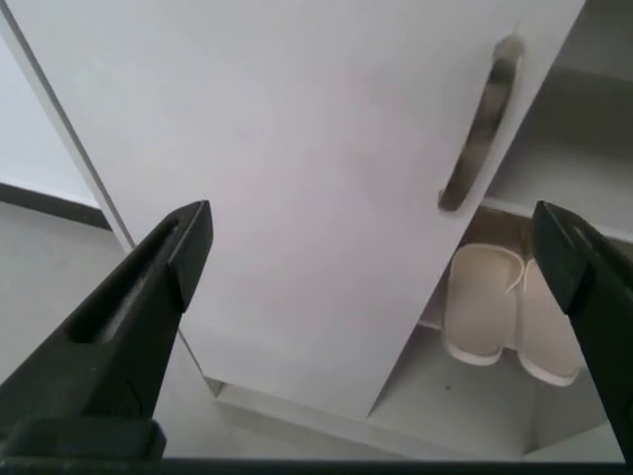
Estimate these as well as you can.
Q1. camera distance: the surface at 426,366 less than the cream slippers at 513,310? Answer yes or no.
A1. No

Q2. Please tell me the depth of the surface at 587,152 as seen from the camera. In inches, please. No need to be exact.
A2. 13

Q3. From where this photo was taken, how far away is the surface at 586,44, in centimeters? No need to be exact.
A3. 37

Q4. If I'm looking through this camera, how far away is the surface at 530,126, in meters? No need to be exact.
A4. 0.37

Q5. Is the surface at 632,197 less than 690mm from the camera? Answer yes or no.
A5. Yes

